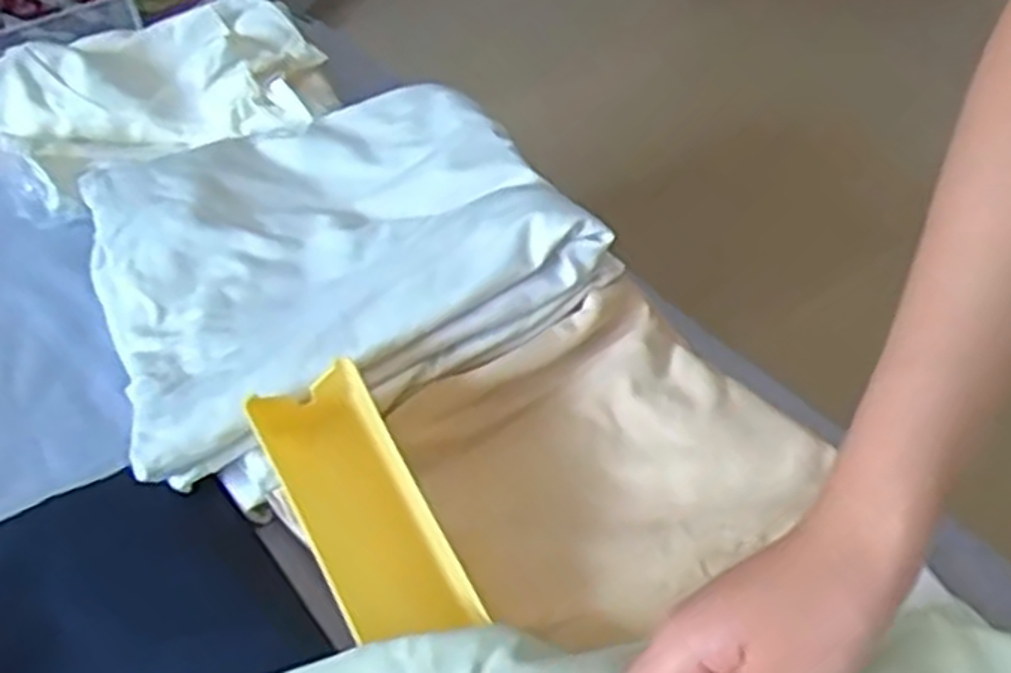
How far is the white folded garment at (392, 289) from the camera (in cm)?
58.2
